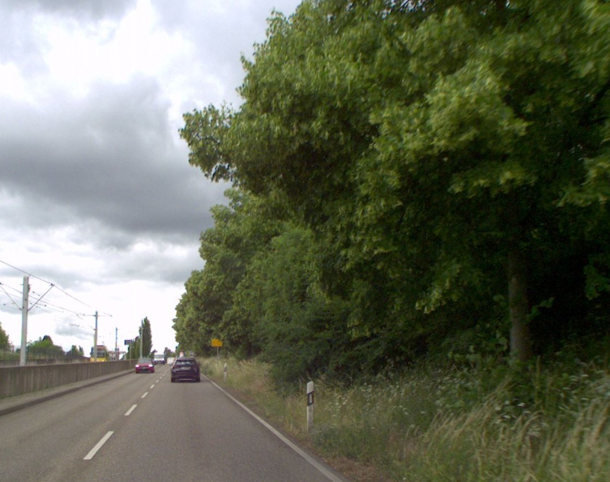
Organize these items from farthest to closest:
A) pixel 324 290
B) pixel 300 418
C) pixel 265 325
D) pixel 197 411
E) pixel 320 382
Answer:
pixel 265 325 → pixel 320 382 → pixel 197 411 → pixel 300 418 → pixel 324 290

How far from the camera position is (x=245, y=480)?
6.14m

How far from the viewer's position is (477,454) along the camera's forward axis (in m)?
6.67

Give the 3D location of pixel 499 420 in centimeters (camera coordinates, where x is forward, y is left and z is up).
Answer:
(724, -241, -229)

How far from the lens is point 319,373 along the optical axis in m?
16.0

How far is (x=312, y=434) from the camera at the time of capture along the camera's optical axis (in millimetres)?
8615

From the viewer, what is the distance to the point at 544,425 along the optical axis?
660cm

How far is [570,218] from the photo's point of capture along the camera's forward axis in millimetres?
7492

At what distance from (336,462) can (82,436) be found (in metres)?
4.98

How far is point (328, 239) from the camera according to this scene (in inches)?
308

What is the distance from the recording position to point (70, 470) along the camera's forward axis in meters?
6.30

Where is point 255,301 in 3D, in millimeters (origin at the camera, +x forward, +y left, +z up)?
(19689, 1888, -2150)

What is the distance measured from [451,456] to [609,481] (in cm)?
157

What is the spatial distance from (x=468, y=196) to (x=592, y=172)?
979mm

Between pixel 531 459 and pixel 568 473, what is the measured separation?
0.61m

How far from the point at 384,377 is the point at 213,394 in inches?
341

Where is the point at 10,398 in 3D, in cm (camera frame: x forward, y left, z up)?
(1518, 955, -486)

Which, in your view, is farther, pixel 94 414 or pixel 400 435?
pixel 94 414

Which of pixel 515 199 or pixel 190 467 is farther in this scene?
pixel 515 199

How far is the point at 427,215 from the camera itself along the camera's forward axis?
8.92m

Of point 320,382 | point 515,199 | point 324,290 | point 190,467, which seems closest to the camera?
point 190,467

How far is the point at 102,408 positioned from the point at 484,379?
1077cm

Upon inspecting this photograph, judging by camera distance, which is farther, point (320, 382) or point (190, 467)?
point (320, 382)
